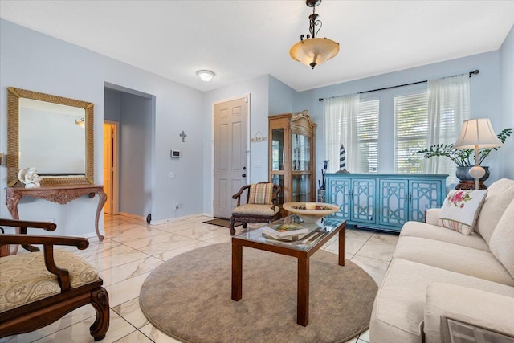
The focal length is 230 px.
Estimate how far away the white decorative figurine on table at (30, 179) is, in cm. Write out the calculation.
Edge pixels: (17, 177), (40, 177)
Real size ≈ 27.7 cm
Size in the image = 40 − 17 = 23 px
Depth = focal length × real size / size in the image = 230 × 27.7 / 23 = 277.0 cm
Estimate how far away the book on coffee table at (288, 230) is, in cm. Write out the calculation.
Edge pixels: (261, 232), (308, 229)
Real size ≈ 37.3 cm
Size in the image = √((308 − 261)² + (232 − 229)²) = 47 px
Depth = focal length × real size / size in the image = 230 × 37.3 / 47 = 182.5 cm
